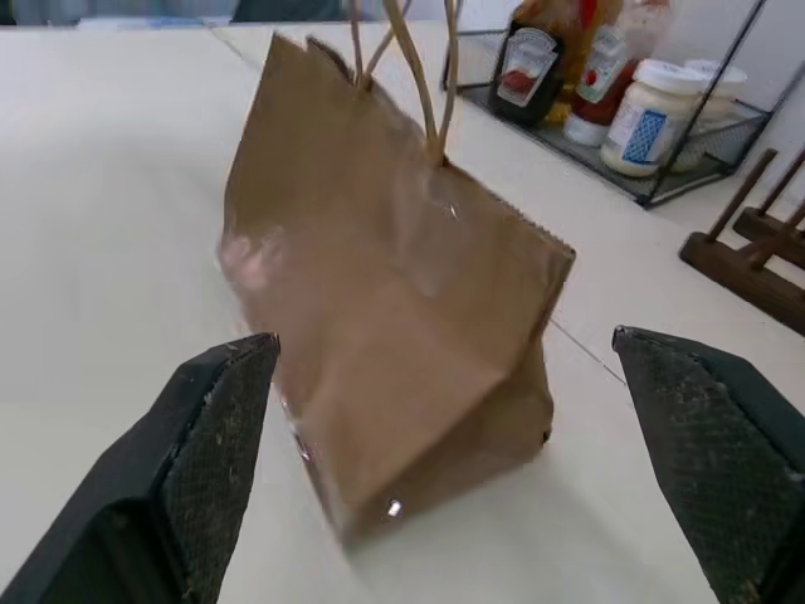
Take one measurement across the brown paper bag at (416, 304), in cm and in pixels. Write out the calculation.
Actual size ≈ 22.4 cm
Opposite edges: (307, 48), (490, 476)
Size in pixels = sqrt((490 - 307)^2 + (476 - 48)^2) = 465 px
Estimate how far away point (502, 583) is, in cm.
19.2
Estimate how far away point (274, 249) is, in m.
0.266
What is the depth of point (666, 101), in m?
0.466
